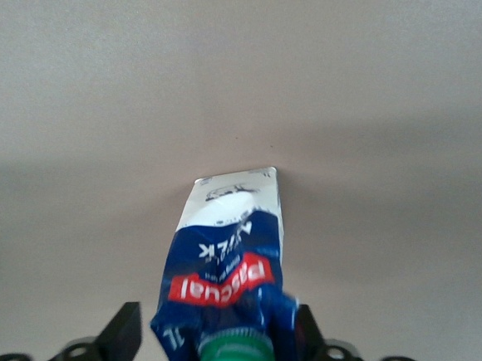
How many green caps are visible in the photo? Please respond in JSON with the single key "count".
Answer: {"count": 1}
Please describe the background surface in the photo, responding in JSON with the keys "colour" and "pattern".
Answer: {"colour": "beige", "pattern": "plain"}
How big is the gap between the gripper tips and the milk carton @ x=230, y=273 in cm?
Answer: ~3.1cm
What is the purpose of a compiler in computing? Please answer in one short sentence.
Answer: A compiler translates source code into another form, such as machine code, that a computer can execute.
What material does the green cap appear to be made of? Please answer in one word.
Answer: Plastic
